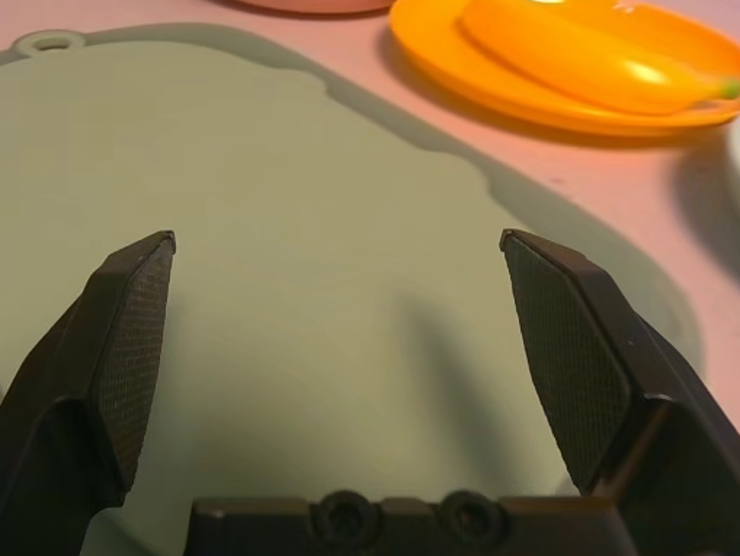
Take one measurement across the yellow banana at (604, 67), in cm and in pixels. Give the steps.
Real size ≈ 13.1 cm
Edges: (465, 9), (693, 104)
Size in pixels = √((693 − 465)² + (104 − 9)²) = 247 px
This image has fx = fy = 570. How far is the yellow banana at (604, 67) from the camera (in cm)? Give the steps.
Distance = focal length × real size / size in pixels = 570 × 13.1 / 247 = 30.2 cm
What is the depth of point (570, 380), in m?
0.096
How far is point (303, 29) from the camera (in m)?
0.360
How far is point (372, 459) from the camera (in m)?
0.145
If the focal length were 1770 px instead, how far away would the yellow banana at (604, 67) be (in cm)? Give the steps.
Distance = focal length × real size / size in pixels = 1770 × 13.1 / 247 = 93.9 cm
